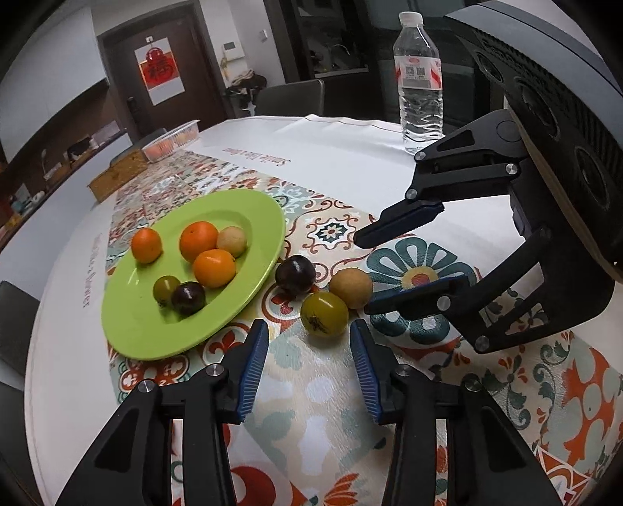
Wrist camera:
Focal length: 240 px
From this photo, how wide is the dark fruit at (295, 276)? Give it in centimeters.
2.6 cm

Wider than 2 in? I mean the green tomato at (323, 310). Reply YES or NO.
NO

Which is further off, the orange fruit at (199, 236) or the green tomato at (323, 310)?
the orange fruit

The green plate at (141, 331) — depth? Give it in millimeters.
162 mm

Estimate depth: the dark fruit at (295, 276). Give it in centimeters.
16.3 cm

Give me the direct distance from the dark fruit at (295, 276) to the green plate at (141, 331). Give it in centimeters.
14.2 cm

